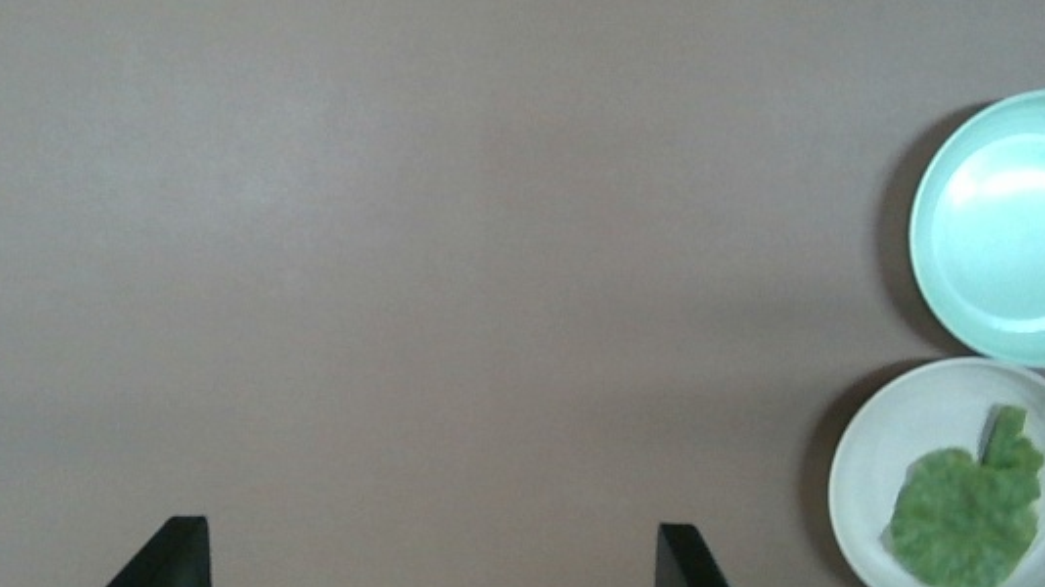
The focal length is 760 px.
the lettuce at 965,507, width

about 4.7 inches

